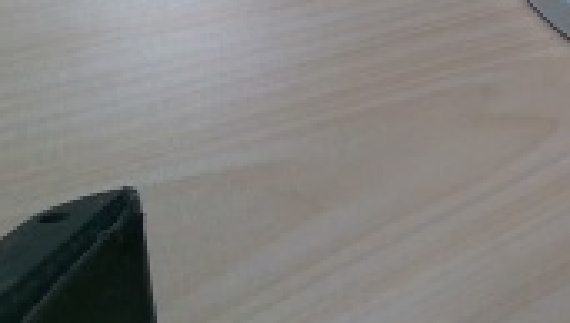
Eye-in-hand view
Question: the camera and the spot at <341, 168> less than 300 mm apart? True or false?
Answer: true

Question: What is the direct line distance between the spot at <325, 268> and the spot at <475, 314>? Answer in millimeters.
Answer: Roughly 38 mm in a straight line.

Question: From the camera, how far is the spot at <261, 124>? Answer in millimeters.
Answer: The depth is 209 mm.

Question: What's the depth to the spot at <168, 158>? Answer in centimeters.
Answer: 20 cm from the camera.

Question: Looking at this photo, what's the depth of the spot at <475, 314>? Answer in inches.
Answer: About 7 in.

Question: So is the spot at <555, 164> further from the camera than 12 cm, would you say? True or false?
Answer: true

